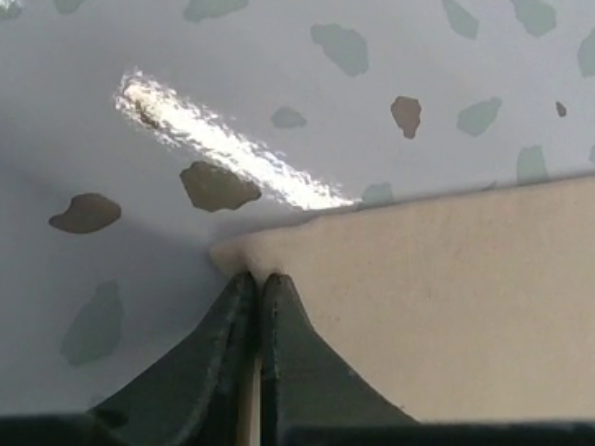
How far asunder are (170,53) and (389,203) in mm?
67

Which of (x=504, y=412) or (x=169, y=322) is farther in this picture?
(x=504, y=412)

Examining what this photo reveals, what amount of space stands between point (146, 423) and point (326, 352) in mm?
34

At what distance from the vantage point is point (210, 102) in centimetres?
14.1

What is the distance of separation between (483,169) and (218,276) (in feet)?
0.256

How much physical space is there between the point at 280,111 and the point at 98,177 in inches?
1.71

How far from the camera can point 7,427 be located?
34mm

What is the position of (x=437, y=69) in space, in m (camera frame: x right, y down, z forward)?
(0.036, -0.040, 0.161)

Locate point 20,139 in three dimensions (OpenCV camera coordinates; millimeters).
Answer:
(-56, -17, 128)

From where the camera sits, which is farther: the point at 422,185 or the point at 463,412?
the point at 463,412

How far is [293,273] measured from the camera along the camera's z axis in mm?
158

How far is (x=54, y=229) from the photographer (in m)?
0.134

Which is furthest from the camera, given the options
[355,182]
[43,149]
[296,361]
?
[355,182]

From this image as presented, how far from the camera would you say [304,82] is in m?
0.148

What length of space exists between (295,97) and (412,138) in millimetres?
35

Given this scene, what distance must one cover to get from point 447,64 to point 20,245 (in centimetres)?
11.1

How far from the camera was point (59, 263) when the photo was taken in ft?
0.447

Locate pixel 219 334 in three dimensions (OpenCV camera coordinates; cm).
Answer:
(-1.3, 1.8, 10.5)

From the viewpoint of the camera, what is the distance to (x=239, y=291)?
12.9 cm

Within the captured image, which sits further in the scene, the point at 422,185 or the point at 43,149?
the point at 422,185

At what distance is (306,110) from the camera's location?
0.150m

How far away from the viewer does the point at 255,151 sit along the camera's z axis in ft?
0.484

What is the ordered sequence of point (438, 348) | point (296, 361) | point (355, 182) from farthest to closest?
point (438, 348) > point (355, 182) > point (296, 361)
